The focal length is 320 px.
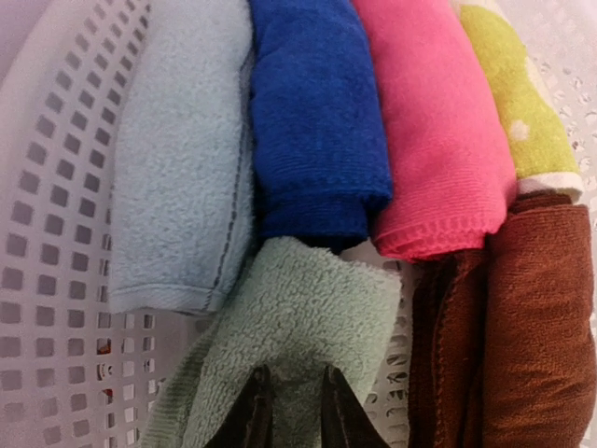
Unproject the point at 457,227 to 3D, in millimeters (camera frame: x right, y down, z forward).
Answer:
(54, 3, 97)

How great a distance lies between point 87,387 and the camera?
0.089 meters

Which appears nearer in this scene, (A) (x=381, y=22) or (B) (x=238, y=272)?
(B) (x=238, y=272)

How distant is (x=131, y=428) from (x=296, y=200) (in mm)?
119

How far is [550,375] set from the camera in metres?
0.080

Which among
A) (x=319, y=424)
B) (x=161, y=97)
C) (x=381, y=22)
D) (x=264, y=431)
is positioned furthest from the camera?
(x=381, y=22)

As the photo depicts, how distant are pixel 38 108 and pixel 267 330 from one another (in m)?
0.110

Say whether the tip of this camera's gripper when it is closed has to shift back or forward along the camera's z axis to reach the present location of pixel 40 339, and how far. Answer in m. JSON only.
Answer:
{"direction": "back", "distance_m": 0.019}

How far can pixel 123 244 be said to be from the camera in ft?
0.290

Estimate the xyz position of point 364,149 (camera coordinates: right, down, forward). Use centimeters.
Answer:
(2.2, -2.2, 9.9)

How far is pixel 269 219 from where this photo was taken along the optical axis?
112 mm

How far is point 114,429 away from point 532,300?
0.559 feet

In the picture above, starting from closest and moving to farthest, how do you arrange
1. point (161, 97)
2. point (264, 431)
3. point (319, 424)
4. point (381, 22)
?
point (264, 431)
point (319, 424)
point (161, 97)
point (381, 22)

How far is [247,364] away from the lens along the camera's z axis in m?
0.093

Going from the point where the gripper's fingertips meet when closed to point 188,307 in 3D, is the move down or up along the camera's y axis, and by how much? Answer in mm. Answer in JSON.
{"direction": "up", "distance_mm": 26}

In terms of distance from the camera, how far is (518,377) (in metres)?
0.089

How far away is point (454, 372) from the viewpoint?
0.372 ft

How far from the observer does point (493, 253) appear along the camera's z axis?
0.112 metres

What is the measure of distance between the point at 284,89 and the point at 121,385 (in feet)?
0.436

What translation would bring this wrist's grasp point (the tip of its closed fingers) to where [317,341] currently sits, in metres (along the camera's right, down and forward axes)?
(0.006, -0.013, 0.002)

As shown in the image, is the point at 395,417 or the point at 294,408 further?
the point at 395,417

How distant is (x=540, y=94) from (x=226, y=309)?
6.68 inches

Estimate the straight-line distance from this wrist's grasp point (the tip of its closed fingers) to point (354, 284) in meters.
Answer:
0.037

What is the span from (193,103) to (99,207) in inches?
2.18

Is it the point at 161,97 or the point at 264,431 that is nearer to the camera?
the point at 264,431

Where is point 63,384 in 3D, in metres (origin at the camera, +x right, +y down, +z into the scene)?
(-0.080, 0.057, 0.079)

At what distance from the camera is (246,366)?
93mm
